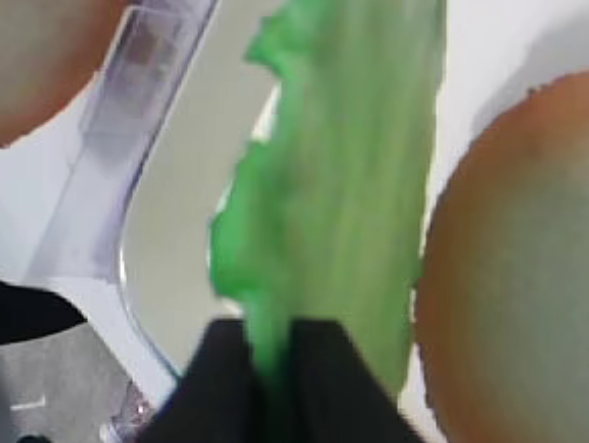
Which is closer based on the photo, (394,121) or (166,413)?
(166,413)

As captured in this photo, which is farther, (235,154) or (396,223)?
(235,154)

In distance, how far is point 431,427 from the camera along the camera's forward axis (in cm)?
22.8

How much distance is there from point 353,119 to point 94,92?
20.1 centimetres

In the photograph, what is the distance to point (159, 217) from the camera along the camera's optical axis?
10.83 inches

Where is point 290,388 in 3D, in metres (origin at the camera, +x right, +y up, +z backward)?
(0.000, -0.018, -0.108)

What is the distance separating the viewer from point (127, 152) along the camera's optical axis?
0.999 ft

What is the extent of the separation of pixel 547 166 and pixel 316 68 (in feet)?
0.27

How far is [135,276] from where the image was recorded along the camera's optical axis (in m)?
0.27

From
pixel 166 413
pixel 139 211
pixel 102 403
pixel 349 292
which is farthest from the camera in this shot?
pixel 102 403

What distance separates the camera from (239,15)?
0.26 meters

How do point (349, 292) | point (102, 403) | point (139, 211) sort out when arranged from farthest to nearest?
point (102, 403)
point (139, 211)
point (349, 292)

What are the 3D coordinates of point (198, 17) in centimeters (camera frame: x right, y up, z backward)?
(-2.8, 5.9, -28.4)

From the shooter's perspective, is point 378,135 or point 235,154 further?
point 235,154

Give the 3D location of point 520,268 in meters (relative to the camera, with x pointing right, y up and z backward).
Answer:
(0.043, -0.009, -0.192)

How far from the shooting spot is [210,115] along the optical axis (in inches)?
10.50

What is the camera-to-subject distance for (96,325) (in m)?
0.32

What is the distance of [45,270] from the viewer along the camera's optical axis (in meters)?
0.34

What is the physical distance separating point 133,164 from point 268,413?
20.5 cm

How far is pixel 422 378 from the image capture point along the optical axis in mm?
229

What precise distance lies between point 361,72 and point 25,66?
17.9 centimetres

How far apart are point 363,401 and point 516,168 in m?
0.11
